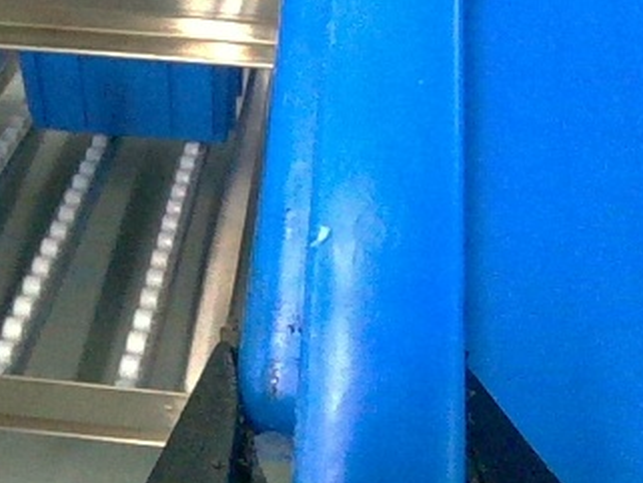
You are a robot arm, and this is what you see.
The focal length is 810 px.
Prompt: Is pixel 375,439 nearer to the camera than pixel 627,43, or the other way round?
Response: pixel 375,439

Prompt: what is distance of pixel 427,111 to the camera
I need it in meters.
Response: 0.086 m

Prompt: How far off is pixel 73,393 from whoever took this picture? I need it in meters.
Response: 0.768 m

Prompt: Given pixel 521,277 and pixel 379,401, return the one farther from the camera.
Response: pixel 521,277

Prompt: how far away is pixel 143,365 from the camera in this shot
I need it in meters.
Response: 1.000 m

Prompt: How far are pixel 427,111 and pixel 379,401 from each other? I need it in meters.
Response: 0.031 m

Prompt: What's the 3D distance pixel 143,365 to pixel 375,439? I need it in meters.
Response: 0.964 m

